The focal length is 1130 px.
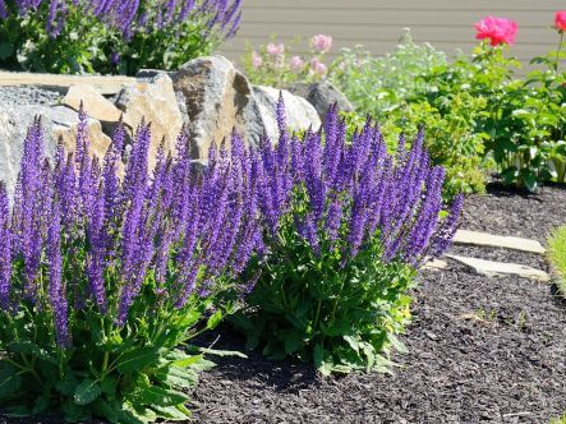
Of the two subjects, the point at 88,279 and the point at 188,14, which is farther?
the point at 188,14

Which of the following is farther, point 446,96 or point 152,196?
point 446,96

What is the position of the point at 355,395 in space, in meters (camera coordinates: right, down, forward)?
(0.28, 0.69, 4.26)

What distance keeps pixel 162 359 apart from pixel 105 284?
1.21 feet

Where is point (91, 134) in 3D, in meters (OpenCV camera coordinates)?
(-0.94, -0.38, 5.50)

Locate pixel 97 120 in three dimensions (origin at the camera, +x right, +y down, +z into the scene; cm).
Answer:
(-94, -46, 571)

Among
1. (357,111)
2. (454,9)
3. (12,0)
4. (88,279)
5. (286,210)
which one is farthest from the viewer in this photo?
(454,9)

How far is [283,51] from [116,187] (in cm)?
770

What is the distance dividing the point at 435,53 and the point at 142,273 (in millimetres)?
6986

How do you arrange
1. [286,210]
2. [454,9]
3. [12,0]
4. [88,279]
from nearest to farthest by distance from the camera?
[88,279] < [286,210] < [12,0] < [454,9]

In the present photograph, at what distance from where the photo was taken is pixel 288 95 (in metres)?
7.56

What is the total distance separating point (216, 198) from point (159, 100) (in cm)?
255

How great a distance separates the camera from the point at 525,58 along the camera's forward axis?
36.3 ft

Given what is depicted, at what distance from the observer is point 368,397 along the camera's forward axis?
14.0ft

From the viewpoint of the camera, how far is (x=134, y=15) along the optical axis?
819cm

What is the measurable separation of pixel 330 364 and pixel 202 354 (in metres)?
0.65

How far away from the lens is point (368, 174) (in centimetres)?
427

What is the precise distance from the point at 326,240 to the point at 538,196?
4357 millimetres

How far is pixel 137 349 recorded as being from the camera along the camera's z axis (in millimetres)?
3530

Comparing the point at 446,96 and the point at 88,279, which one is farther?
the point at 446,96

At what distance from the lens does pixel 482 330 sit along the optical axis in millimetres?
5133

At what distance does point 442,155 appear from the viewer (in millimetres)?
7311

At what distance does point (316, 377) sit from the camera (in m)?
4.33
